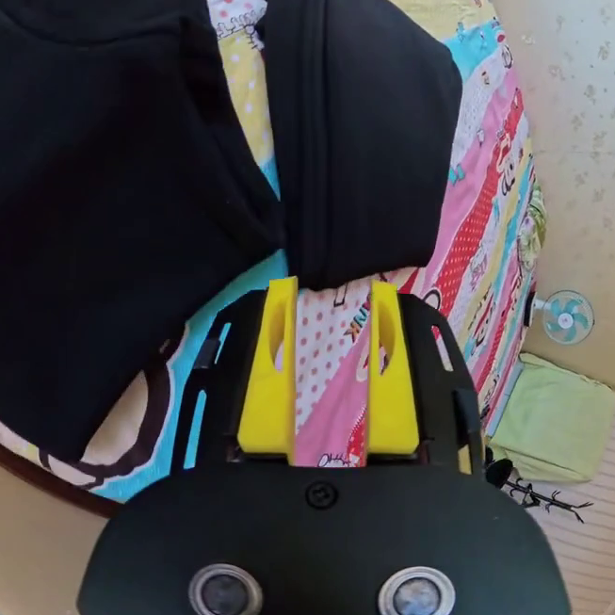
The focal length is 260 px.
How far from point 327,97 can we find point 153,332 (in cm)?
25.6

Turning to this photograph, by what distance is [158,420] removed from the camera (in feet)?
0.663

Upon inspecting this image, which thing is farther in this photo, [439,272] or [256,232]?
[439,272]

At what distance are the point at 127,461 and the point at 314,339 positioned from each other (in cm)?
23.5

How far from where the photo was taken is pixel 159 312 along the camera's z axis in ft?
0.529

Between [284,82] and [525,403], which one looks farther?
[525,403]

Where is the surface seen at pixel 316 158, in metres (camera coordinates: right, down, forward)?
(0.007, -0.139, 0.225)

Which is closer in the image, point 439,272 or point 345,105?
point 345,105

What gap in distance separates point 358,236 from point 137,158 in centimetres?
22.7

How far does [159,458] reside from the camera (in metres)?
0.207

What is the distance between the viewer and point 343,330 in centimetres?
34.1

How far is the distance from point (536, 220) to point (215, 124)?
1491 mm

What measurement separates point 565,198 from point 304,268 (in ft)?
5.509

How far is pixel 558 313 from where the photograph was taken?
1234mm

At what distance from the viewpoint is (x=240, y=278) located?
22.5 centimetres

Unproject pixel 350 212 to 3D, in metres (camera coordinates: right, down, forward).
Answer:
(0.045, -0.100, 0.266)

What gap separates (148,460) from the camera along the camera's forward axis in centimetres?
20.1

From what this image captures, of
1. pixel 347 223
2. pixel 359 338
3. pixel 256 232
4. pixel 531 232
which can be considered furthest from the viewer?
pixel 531 232

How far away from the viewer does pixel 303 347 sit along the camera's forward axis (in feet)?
0.969

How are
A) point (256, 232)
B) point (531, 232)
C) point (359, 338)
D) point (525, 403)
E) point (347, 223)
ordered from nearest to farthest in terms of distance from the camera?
1. point (256, 232)
2. point (347, 223)
3. point (359, 338)
4. point (531, 232)
5. point (525, 403)

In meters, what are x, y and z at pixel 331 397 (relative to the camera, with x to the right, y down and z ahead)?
(0.033, 0.128, 0.363)

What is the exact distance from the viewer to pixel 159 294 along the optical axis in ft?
0.522

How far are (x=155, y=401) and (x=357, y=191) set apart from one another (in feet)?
0.915
